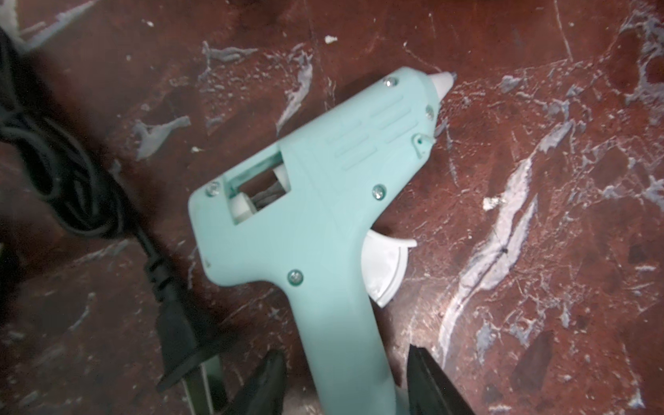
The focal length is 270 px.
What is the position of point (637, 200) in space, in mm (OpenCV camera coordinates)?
(147, -3, 120)

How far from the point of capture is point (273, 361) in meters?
0.086

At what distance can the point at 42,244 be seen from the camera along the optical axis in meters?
0.113

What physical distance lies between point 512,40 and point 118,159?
0.605ft

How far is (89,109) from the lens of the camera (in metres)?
0.117

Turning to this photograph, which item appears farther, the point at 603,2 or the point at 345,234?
the point at 603,2

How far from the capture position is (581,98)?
0.123 metres

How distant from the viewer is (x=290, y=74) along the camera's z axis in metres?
0.120

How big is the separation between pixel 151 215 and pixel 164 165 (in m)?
0.020

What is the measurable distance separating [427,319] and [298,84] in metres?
0.113

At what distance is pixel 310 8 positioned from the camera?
122mm

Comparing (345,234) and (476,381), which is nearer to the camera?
(345,234)

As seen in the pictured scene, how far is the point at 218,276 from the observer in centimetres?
9.0

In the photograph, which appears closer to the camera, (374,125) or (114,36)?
(374,125)

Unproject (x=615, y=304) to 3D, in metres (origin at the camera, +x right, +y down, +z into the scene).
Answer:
(0.132, 0.042, 0.117)

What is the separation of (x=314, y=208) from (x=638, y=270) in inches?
6.12

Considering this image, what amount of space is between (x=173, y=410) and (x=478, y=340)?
130mm

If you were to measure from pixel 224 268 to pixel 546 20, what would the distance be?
0.584ft

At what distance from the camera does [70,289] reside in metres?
0.112

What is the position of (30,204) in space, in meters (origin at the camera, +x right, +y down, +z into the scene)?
(-0.122, -0.001, 0.114)

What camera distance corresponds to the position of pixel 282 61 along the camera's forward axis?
120 mm
